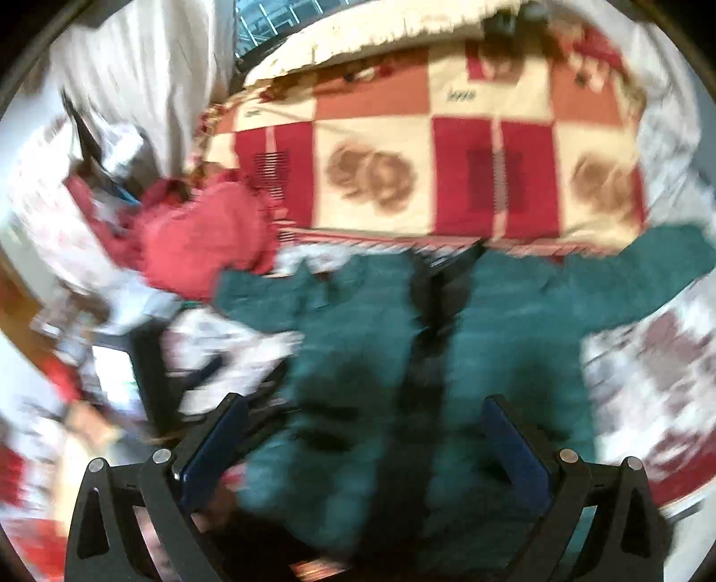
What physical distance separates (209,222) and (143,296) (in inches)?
11.29

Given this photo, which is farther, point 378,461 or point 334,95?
point 334,95

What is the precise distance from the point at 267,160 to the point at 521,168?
24.17 inches

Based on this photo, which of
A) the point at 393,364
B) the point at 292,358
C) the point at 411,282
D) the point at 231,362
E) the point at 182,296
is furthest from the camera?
the point at 182,296

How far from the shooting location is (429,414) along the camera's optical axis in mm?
326

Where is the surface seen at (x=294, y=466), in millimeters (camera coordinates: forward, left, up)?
(323, 89, -199)

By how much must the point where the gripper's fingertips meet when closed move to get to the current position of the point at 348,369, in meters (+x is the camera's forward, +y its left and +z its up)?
(0.282, 0.019, -0.043)

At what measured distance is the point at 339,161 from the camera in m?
0.571

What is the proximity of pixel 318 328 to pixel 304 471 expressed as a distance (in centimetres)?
25.2

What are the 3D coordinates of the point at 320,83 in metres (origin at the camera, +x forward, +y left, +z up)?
(0.472, 0.094, 0.544)

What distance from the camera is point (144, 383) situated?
0.114 meters

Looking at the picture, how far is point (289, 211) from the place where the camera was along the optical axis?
0.663 metres

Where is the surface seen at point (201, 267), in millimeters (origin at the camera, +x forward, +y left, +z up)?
(638, 422, 129)

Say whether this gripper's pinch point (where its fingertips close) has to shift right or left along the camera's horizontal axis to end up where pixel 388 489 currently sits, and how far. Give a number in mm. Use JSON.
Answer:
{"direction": "right", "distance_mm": 30}

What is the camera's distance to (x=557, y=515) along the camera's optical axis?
0.136 feet

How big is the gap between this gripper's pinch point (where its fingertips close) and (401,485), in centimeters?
22.0

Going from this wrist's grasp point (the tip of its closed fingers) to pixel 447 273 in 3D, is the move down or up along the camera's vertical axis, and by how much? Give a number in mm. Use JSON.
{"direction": "up", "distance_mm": 118}

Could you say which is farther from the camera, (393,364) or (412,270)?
(412,270)

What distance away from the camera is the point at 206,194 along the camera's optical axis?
0.663 metres

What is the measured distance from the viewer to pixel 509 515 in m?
0.213

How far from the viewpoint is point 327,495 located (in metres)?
0.288

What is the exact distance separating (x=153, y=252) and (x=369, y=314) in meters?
0.643

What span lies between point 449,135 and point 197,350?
78.0 centimetres

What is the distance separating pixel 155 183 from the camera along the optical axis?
645 millimetres

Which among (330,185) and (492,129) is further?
(330,185)

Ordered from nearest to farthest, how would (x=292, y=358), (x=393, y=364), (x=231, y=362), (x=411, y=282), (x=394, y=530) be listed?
(x=394, y=530), (x=393, y=364), (x=292, y=358), (x=411, y=282), (x=231, y=362)

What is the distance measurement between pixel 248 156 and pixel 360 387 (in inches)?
26.29
